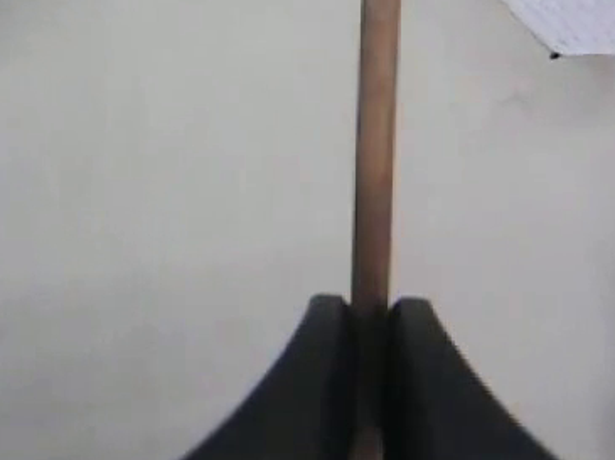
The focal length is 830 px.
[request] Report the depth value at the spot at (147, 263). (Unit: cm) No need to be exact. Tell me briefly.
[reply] Looks like 25 cm.
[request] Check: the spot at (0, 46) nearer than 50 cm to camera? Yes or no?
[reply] Yes
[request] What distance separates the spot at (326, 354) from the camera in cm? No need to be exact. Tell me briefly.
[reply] 10 cm.
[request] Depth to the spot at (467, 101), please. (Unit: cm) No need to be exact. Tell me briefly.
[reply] 29 cm or so.
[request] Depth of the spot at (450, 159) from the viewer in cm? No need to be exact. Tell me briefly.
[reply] Estimated at 29 cm.
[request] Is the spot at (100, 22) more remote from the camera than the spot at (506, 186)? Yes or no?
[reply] No
